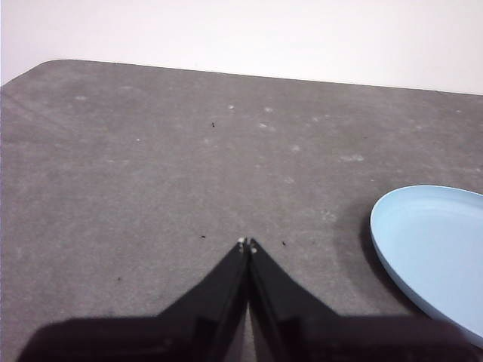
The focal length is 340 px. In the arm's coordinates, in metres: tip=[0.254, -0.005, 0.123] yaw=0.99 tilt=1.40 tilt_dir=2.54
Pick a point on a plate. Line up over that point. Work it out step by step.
Plate: at (434, 250)
Going straight down, the gripper lands: below the picture
Offset right in the picture ~ 0.186 m
Offset up in the picture ~ 0.145 m
Picture right, in the arm's axes = (cos(yaw), sin(yaw)) = (cos(0.99), sin(0.99)) = (0.549, 0.836)
Picture up, in the arm's axes = (-sin(yaw), cos(yaw)) = (-0.836, 0.549)
Move = offset right * picture right + offset up * picture up = 0.186 * (0.549, 0.836) + 0.145 * (-0.836, 0.549) = (-0.019, 0.235) m
New position = tip + move = (0.254, -0.005) + (-0.019, 0.235) = (0.235, 0.230) m
Distance to move = sqrt((-0.019)**2 + 0.235**2) = 0.236 m
Lined up to begin with (within 0.02 m)? 0.236 >= 0.02, so no
